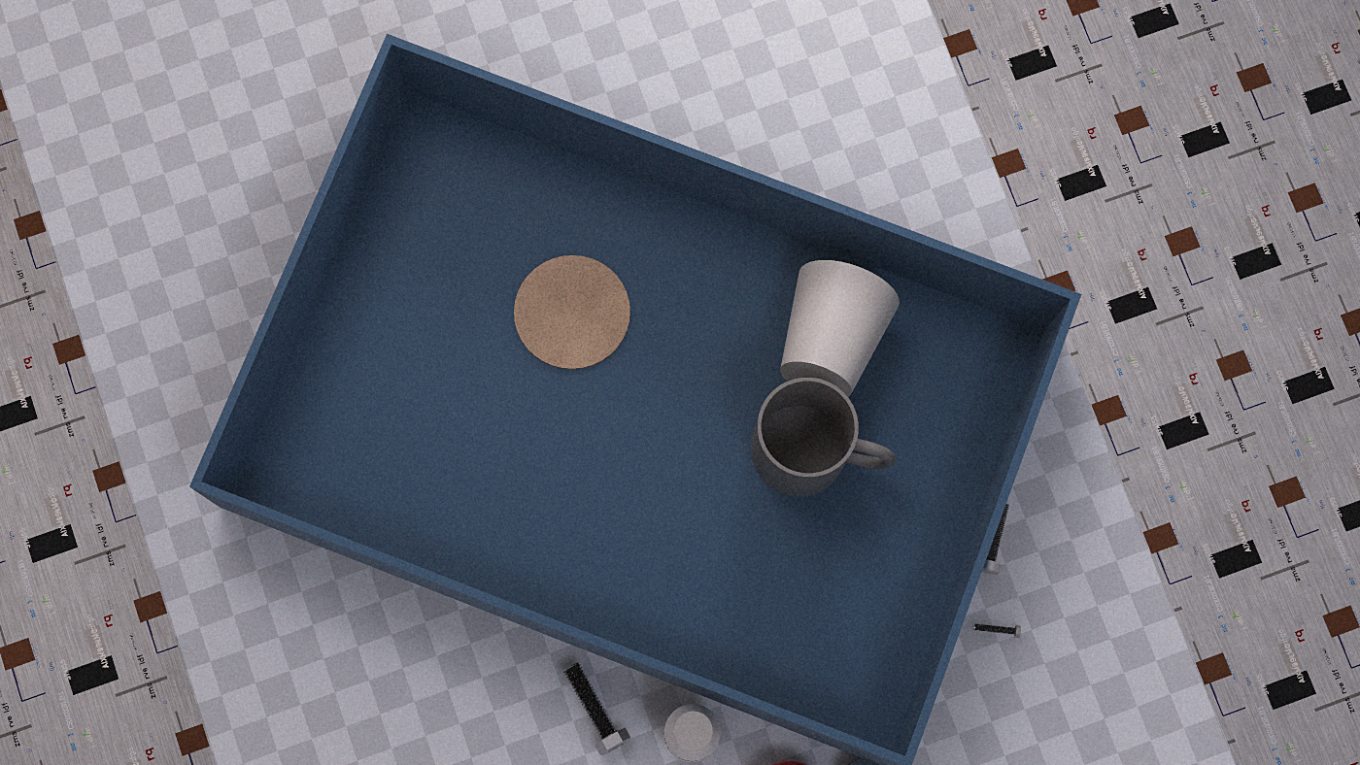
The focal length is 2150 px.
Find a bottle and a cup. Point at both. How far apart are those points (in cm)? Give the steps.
Bottle: pixel (692, 733), depth ≈ 166.2 cm
Cup: pixel (835, 322), depth ≈ 174.2 cm
Offset across the image ≈ 34.0 cm
Depth offset = 174.2 − 166.2 = 8.0 cm
Distance = √(offset across the image² + depth offset²) = √(34.0² + 8.0²) = 34.9 cm
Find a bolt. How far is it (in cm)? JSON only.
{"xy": [999, 629], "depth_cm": 178.2}
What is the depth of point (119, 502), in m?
2.545
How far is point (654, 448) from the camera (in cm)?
181.1
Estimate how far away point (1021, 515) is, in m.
1.807
